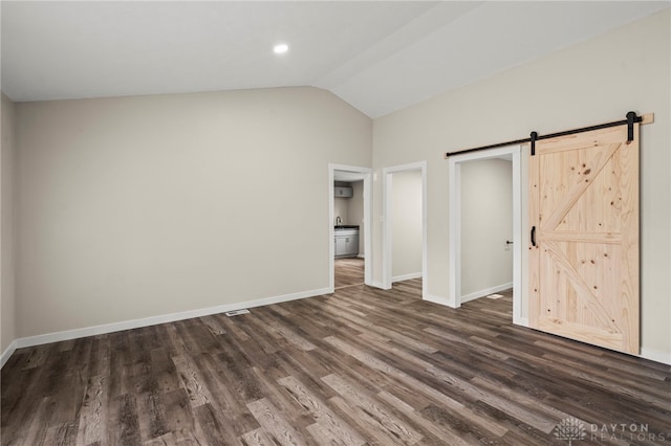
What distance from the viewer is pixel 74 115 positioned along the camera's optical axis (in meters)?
3.67

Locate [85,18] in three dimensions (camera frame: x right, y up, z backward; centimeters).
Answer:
(-165, 135, -217)

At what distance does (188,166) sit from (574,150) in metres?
4.48

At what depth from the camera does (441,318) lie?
165 inches

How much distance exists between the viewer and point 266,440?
1955 millimetres

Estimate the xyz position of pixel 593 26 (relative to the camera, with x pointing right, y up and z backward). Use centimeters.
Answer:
(246, 187, -313)

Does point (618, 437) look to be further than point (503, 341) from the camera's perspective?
No

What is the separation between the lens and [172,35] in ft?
8.61

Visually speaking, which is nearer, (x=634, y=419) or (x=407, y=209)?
(x=634, y=419)

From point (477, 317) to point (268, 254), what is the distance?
3.01m

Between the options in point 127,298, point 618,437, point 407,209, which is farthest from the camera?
point 407,209

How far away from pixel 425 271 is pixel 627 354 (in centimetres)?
246

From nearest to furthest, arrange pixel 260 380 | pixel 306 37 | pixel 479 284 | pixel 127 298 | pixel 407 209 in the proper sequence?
1. pixel 260 380
2. pixel 306 37
3. pixel 127 298
4. pixel 479 284
5. pixel 407 209

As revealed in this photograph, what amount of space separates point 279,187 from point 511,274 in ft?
14.0

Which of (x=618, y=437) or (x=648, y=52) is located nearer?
(x=618, y=437)

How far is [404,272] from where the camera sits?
21.8 feet

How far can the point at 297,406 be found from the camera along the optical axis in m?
2.29

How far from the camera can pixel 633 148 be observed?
9.80 feet

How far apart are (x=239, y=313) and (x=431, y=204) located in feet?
10.4

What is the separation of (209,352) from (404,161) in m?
3.94

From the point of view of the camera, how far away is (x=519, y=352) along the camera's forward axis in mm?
3148

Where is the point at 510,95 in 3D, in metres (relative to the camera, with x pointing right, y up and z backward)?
(2.09, 1.53, -3.94)

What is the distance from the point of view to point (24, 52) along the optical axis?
247cm
